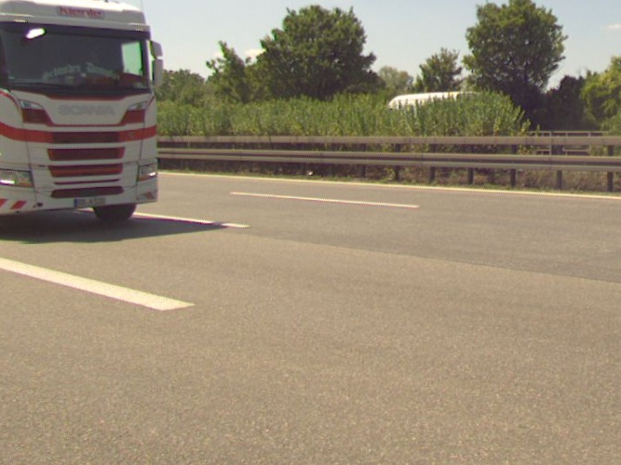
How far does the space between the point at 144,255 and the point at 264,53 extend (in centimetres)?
5486

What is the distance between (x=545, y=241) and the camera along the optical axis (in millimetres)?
11651

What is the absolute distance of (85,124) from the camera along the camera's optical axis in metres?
16.5

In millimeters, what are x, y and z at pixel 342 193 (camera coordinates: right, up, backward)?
(758, 856, -21156)

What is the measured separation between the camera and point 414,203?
17.8m

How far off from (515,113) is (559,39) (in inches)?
1083

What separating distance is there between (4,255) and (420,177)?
13.8m

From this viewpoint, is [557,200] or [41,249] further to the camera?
[557,200]

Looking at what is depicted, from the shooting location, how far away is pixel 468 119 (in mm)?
22451

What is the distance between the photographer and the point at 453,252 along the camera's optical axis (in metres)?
11.0

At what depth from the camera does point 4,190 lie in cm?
1575

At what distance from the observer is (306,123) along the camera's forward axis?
2668 centimetres

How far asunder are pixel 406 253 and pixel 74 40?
8015mm

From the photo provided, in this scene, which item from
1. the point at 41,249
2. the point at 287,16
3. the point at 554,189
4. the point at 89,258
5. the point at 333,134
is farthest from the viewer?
the point at 287,16

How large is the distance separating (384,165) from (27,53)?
9.13 m

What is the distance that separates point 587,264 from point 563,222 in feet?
13.5

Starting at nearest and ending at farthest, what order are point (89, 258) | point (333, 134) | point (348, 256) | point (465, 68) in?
point (348, 256)
point (89, 258)
point (333, 134)
point (465, 68)

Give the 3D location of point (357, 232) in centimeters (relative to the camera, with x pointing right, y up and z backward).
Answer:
(71, 1, -1339)

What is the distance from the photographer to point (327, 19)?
63.4 metres

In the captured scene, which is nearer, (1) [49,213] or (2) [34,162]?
(2) [34,162]

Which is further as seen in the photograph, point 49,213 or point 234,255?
point 49,213

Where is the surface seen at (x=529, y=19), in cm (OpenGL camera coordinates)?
(1133, 1072, -4659)

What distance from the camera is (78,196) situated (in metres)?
16.5
